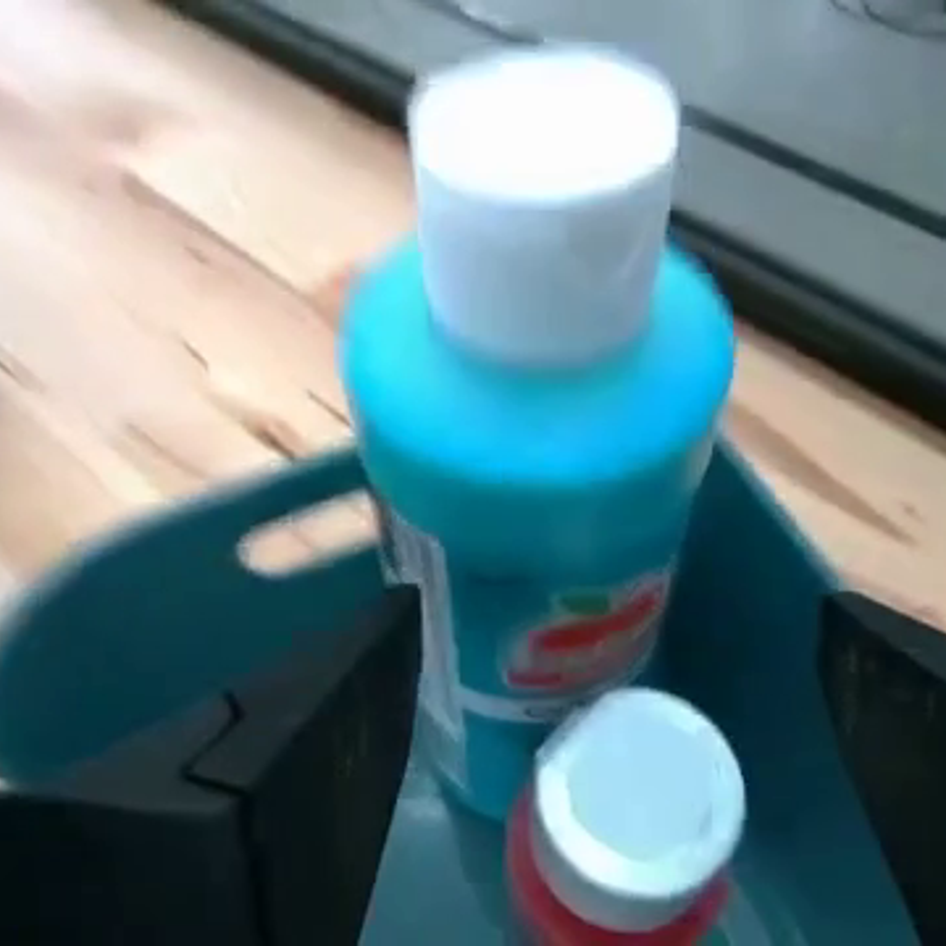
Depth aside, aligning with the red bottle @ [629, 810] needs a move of 0 mm to the right and 21 mm down.
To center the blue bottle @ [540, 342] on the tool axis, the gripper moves 11 mm to the left and 38 mm up.
